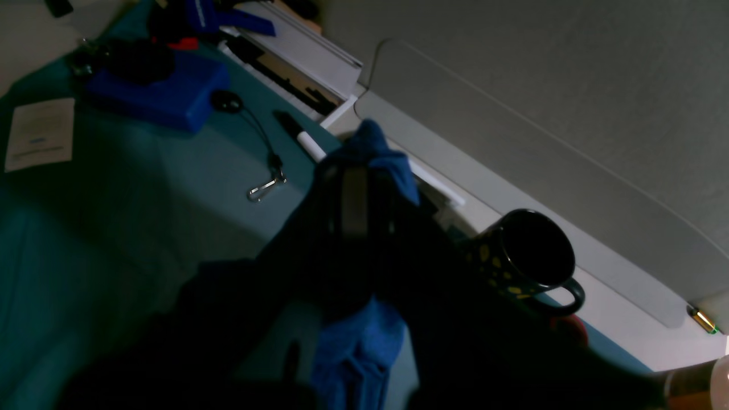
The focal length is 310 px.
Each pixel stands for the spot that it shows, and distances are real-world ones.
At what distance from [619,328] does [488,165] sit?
0.920 ft

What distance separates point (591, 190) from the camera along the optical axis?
41.6cm

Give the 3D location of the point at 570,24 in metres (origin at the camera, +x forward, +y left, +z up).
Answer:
(0.303, -0.201, 0.177)

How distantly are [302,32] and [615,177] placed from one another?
1.789 ft

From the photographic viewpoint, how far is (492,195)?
1.590 feet

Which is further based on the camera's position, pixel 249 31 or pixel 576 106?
pixel 249 31

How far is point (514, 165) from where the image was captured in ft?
1.517

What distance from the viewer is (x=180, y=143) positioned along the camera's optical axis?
407 millimetres

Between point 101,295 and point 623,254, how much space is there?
65.5 cm

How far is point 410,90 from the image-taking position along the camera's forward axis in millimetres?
474

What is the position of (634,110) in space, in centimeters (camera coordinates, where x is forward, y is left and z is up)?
(32.1, -28.0, 9.9)

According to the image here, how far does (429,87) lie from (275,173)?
0.822 ft

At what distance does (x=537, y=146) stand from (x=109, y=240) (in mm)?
521

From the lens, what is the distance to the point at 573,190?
432 millimetres

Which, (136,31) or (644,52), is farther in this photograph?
(136,31)

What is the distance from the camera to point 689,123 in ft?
0.990

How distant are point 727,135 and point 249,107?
21.90 inches

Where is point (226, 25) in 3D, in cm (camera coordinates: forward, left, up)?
(52.1, 23.3, 30.2)

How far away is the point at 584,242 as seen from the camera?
467 millimetres

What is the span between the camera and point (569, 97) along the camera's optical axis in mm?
350

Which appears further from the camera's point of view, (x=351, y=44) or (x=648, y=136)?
(x=351, y=44)
